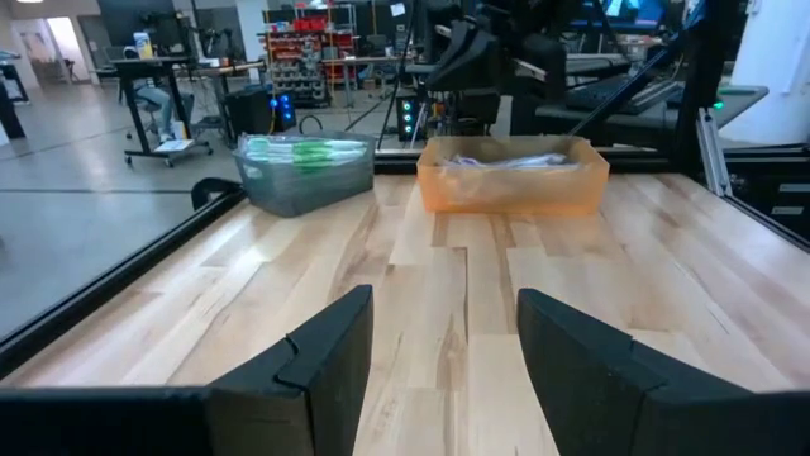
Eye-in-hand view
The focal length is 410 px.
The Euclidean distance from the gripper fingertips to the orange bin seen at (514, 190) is 31 centimetres.
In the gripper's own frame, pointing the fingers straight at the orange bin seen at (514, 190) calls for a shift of 9 centimetres to the right and 4 centimetres down.
